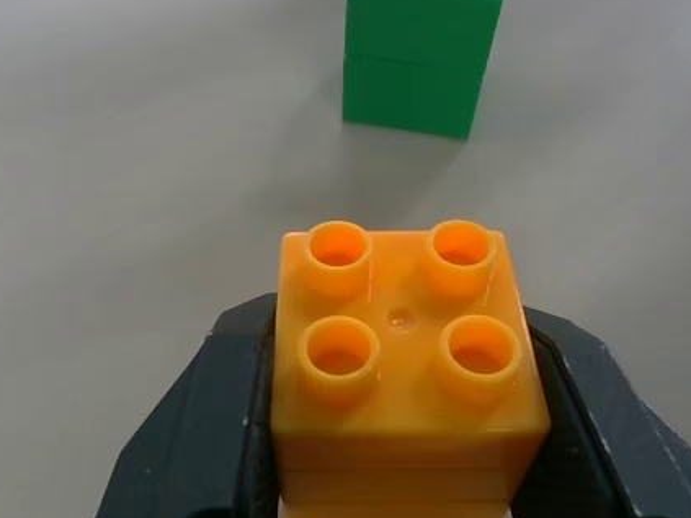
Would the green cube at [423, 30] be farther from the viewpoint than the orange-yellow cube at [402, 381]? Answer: Yes
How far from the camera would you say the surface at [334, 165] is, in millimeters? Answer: 163 mm
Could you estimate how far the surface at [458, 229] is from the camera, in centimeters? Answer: 8.5 cm
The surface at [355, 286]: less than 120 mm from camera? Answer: Yes
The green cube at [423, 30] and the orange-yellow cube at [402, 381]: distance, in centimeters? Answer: 9.8 cm
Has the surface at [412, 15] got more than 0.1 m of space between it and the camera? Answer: Yes
